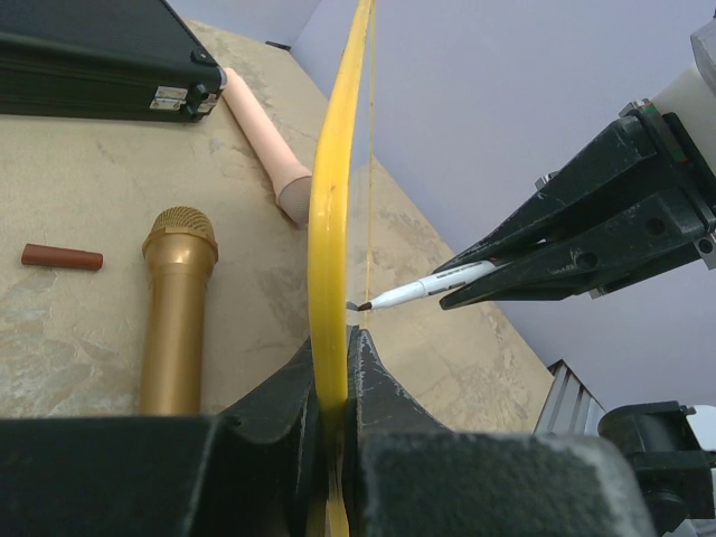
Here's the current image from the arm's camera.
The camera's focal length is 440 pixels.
<question>Could you figure out which of pixel (222,33) and pixel (99,342) is farther away? Format: JSON</question>
<answer>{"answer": "pixel (222,33)"}</answer>
<question>Which is the closer of the two, the pink cylinder at (263,128) or the small red-brown cap at (62,255)? Format: JSON</question>
<answer>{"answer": "small red-brown cap"}</answer>
<question>Depth check: which is nearer the camera, the gold microphone at (176,313) or pixel (570,66)? Format: JSON</question>
<answer>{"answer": "gold microphone at (176,313)"}</answer>
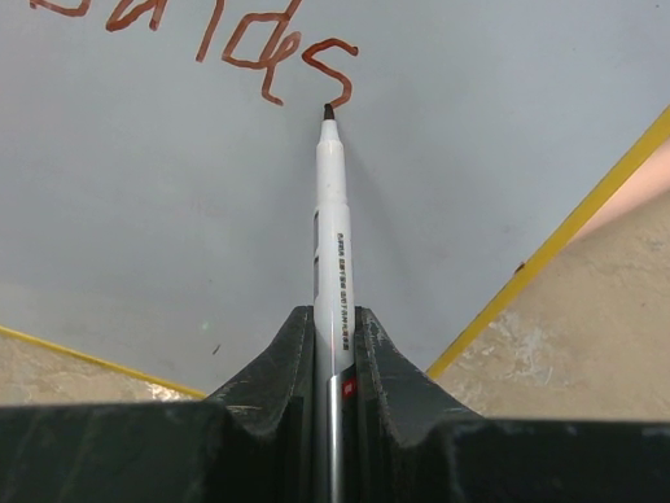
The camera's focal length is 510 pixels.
<question>Could you figure out which of pixel (114,4) and pixel (71,176) is farther away? Format: JSON</question>
<answer>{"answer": "pixel (71,176)"}</answer>
<question>Which is the closer of the two, pixel (585,176) or pixel (117,291)? Format: JSON</question>
<answer>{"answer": "pixel (585,176)"}</answer>
<question>Depth check: which is nearer the camera, pixel (130,339) or the white marker at (331,230)? Format: JSON</question>
<answer>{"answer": "white marker at (331,230)"}</answer>
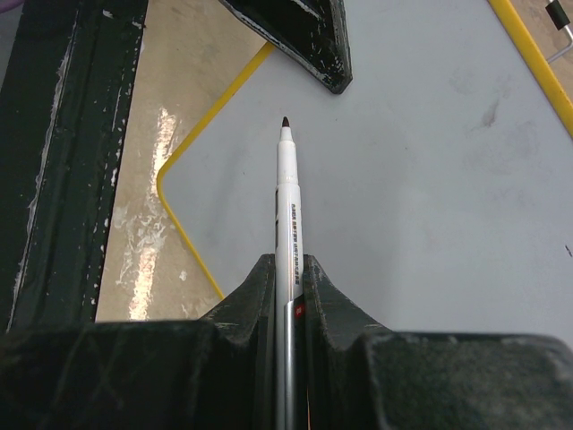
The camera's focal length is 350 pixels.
<question>Could you figure out which of pixel (226,98) and the marker at (288,206) is farther away? Format: JSON</question>
<answer>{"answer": "pixel (226,98)"}</answer>
<question>Which is the closer of the two, pixel (371,219) or pixel (142,241)? Format: JSON</question>
<answer>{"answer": "pixel (371,219)"}</answer>
<question>Depth check: which is nearer the camera, pixel (474,386) or pixel (414,241)? Format: JSON</question>
<answer>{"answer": "pixel (474,386)"}</answer>
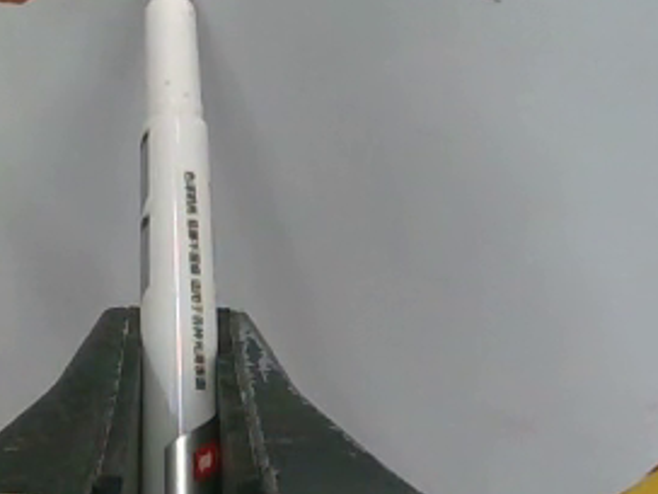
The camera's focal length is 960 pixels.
<question>Could you figure out which of pixel (243,424) and the marker at (172,156) is farther away? Format: JSON</question>
<answer>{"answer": "marker at (172,156)"}</answer>
<question>Which is the closer of the two, pixel (260,398) or pixel (497,209)? Format: JSON</question>
<answer>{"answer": "pixel (260,398)"}</answer>
<question>Depth check: which is nearer the camera, pixel (335,214) or pixel (434,386)? Format: JSON</question>
<answer>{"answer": "pixel (335,214)"}</answer>
